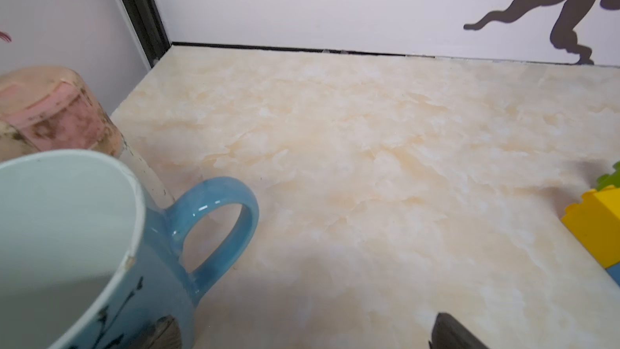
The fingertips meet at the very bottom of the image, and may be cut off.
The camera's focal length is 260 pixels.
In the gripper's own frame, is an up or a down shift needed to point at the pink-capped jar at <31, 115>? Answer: To aim directly at the pink-capped jar at <31, 115>, the end effector must shift, in its own frame, up.
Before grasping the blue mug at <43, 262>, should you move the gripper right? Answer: No
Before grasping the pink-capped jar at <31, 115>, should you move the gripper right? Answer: No
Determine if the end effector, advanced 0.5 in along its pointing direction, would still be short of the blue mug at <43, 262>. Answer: Yes
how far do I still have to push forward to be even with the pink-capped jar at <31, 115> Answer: The approach depth from the fingertips to the pink-capped jar at <31, 115> is about 4.1 cm.
